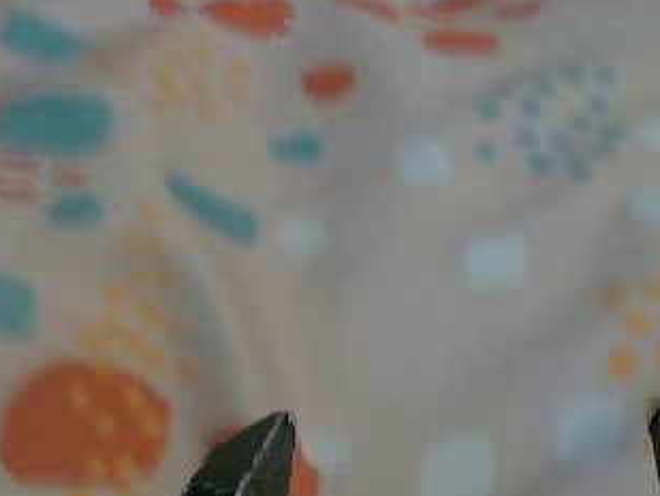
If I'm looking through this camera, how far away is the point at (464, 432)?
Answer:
~8.0 in
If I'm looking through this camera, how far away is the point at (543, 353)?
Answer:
~8.4 in
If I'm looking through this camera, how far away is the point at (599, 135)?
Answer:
~10.2 in
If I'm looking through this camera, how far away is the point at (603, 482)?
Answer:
~7.9 in
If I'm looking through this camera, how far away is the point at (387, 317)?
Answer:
~8.7 in
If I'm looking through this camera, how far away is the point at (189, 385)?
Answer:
~8.0 in
